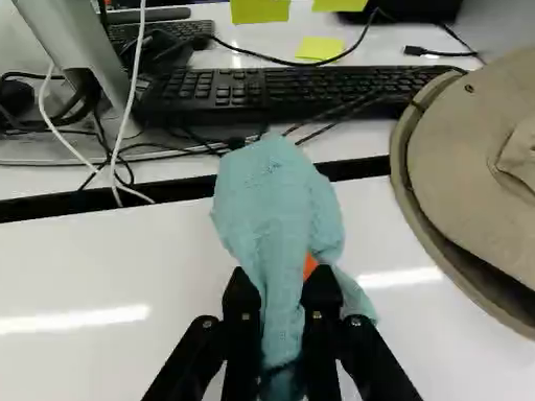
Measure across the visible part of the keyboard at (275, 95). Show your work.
True size ≈ 32.7 cm
Opposite edges: (143, 98), (415, 93)
Size in pixels = √((415 − 143)² + (98 − 93)²) = 272 px
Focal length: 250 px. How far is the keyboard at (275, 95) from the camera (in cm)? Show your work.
Distance from the camera = focal length × true size ÷ size in pixels = 250 × 32.7 ÷ 272 = 30.1 cm
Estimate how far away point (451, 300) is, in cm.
19.3
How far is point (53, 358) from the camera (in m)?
0.166
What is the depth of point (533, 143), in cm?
24.7
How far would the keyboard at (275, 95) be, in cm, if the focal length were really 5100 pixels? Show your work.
Distance from the camera = focal length × true size ÷ size in pixels = 5100 × 32.7 ÷ 272 = 613.1 cm
